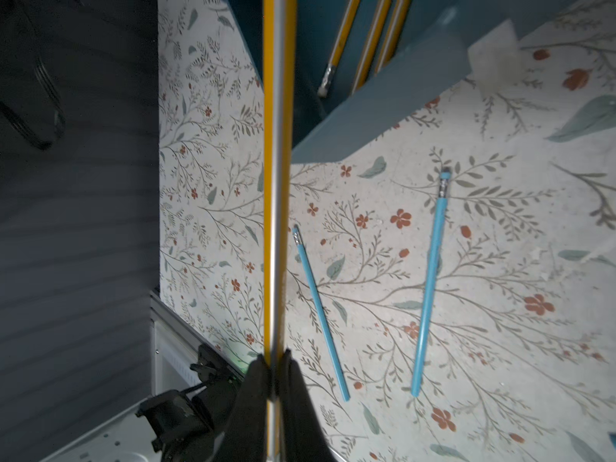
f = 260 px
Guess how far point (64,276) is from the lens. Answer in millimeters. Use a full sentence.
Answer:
The distance between the lens and point (64,276) is 427 mm.
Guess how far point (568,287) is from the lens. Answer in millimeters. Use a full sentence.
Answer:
The distance between the lens and point (568,287) is 194 mm.
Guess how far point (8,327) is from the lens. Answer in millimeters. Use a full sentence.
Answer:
The distance between the lens and point (8,327) is 377 mm.
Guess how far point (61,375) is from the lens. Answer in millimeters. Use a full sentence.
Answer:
The distance between the lens and point (61,375) is 457 mm.
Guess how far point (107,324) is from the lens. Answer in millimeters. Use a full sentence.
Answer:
The distance between the lens and point (107,324) is 509 mm.
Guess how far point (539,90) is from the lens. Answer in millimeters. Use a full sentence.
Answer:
The distance between the lens and point (539,90) is 187 mm.
